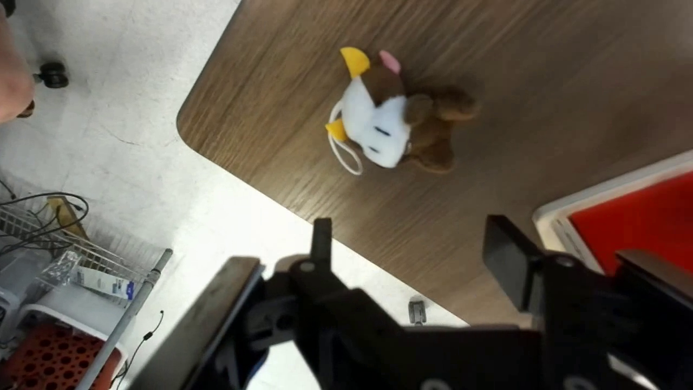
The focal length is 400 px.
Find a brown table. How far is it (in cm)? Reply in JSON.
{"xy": [281, 81], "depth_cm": 20.9}
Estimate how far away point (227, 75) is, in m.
0.210
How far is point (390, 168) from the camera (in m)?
0.233
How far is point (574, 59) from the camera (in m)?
0.189
